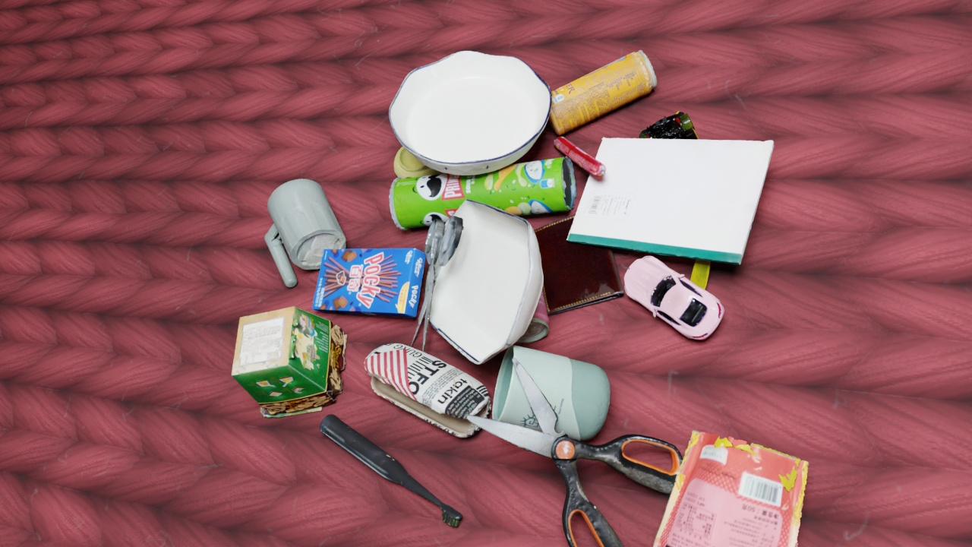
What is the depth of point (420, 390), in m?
0.781
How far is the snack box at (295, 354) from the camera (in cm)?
86.5
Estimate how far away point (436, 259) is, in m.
0.855
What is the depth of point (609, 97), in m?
0.903
